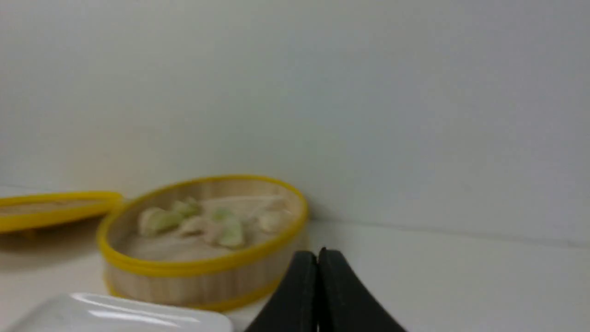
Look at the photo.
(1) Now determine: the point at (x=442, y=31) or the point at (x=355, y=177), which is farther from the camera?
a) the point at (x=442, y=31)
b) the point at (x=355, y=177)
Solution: b
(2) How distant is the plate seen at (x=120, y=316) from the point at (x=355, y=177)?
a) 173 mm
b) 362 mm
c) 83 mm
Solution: b
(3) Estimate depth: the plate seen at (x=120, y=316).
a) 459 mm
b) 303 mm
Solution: a
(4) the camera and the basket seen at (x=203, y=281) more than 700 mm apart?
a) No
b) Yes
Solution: a
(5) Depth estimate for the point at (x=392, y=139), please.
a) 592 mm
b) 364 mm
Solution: a
